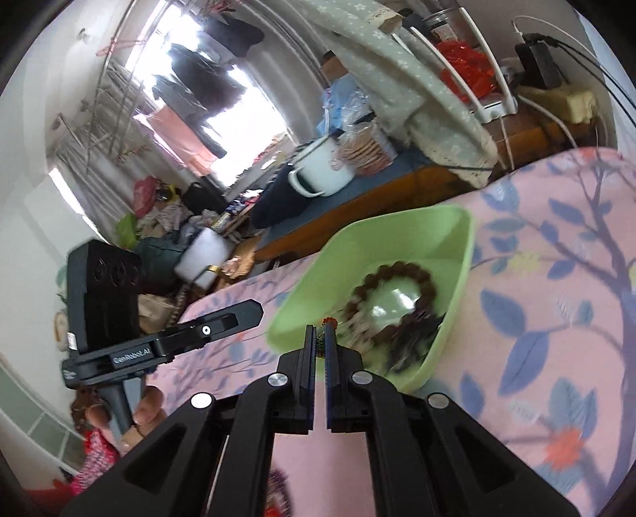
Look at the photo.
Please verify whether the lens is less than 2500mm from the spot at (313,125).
Yes.
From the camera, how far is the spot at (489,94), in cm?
23cm.
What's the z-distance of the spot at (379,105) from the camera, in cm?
27cm.
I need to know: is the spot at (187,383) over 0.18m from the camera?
Yes.
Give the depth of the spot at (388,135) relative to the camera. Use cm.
32cm.
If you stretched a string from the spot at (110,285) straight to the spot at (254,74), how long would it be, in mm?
1631mm.
